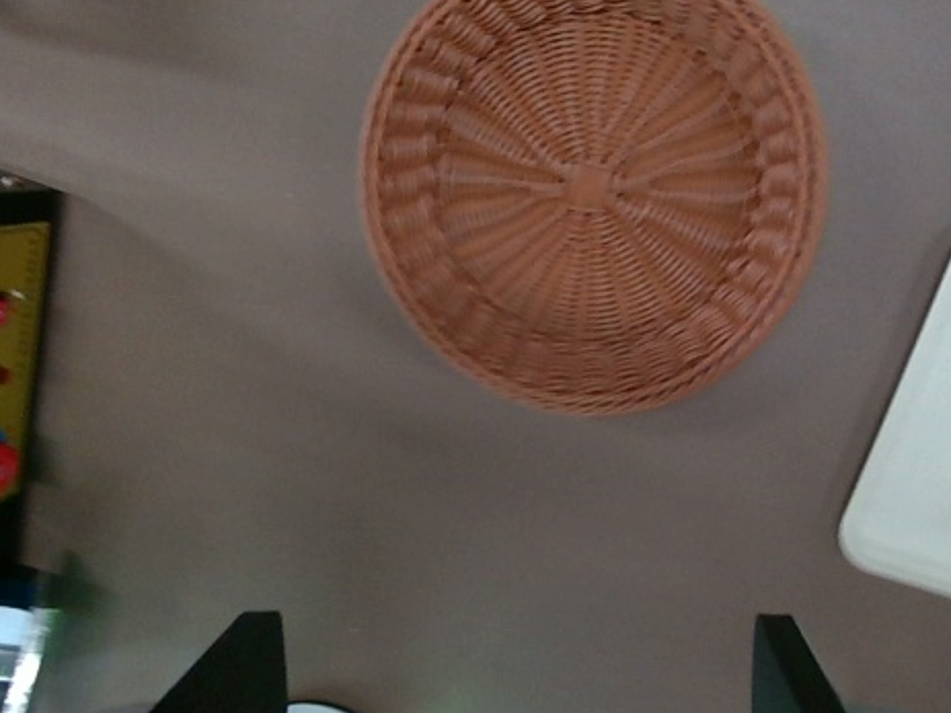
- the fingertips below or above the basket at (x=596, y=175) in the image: below
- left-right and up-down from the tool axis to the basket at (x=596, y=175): 22 millimeters right, then 118 millimeters up
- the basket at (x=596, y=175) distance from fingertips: 413 millimeters
